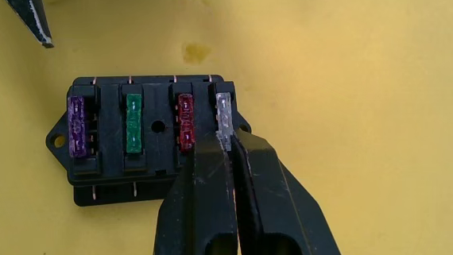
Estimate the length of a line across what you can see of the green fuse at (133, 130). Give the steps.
Real span ≈ 2.3 cm
Opposite edges: (133, 94), (133, 153)
Apparent span = 153 − 94 = 59 px
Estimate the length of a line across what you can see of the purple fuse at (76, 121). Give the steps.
Real span ≈ 2.3 cm
Opposite edges: (75, 96), (78, 157)
Apparent span = √((78 − 75)² + (157 − 96)²) = 61 px
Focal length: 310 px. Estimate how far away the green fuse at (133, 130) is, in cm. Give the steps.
Distance = focal length × real span / apparent span = 310 × 2.3 / 59 = 12.1 cm
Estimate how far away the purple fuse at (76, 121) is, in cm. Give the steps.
Distance = focal length × real span / apparent span = 310 × 2.3 / 61 = 11.7 cm
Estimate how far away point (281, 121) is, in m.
0.15
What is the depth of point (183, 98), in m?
0.12
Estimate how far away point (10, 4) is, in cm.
9.6
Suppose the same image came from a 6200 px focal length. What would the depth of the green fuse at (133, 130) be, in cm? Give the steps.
Distance = focal length × real span / apparent span = 6200 × 2.3 / 59 = 241.7 cm
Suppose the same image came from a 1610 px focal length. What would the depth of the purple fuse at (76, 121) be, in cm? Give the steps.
Distance = focal length × real span / apparent span = 1610 × 2.3 / 61 = 60.7 cm
